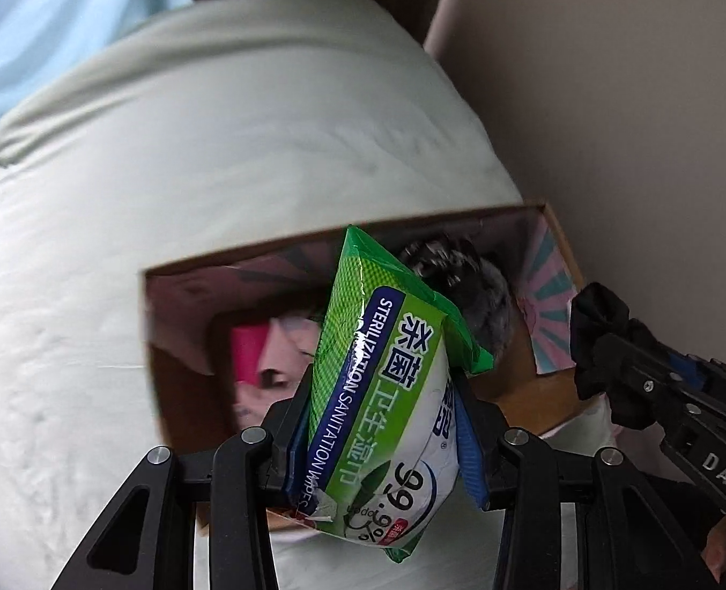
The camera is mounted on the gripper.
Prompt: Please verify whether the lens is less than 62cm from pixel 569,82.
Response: yes

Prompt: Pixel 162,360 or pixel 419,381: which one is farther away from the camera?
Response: pixel 162,360

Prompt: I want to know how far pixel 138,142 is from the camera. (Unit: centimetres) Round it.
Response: 34

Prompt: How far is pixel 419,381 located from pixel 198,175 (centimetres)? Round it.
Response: 37

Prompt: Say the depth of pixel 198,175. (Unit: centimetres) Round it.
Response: 34

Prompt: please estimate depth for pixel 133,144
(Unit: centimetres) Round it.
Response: 34

